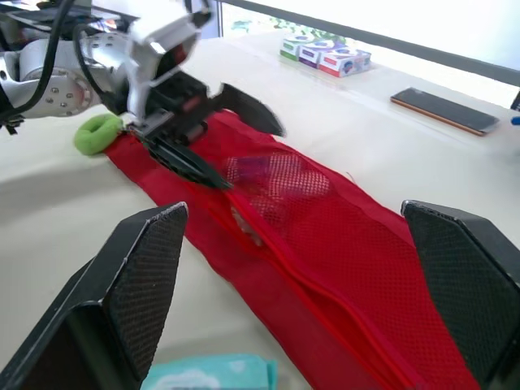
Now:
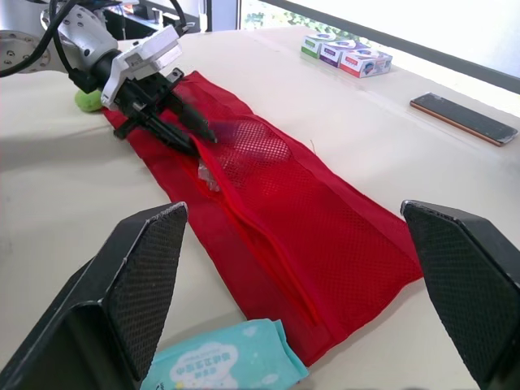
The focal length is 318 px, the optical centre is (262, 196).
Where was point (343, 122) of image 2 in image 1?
[323, 123]
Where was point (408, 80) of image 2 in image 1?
[389, 76]
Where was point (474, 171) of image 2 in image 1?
[458, 164]
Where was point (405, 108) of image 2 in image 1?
[387, 105]
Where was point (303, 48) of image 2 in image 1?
[282, 51]
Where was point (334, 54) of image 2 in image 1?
[312, 55]
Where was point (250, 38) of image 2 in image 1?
[229, 45]
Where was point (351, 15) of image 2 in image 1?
[330, 15]
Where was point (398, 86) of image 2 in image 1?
[379, 83]
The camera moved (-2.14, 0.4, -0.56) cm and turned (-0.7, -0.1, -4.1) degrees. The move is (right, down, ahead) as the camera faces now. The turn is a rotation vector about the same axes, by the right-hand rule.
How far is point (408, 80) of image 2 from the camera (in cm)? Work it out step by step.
In image 1: (389, 76)
Lens distortion: small
Corrected for the turn = (389, 76) rotated by (0.7, 0.1, 4.1) degrees = (399, 81)
Parallax in x = 399 - 408 = -9 px, too small to triangulate
Depth by eye ≈ 63.5 cm
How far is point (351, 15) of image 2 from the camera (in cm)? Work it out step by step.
In image 1: (330, 15)
Lens distortion: small
Corrected for the turn = (330, 15) rotated by (0.7, 0.1, 4.1) degrees = (344, 15)
Parallax in x = 344 - 351 = -7 px, too small to triangulate
Depth by eye ≈ 89.5 cm
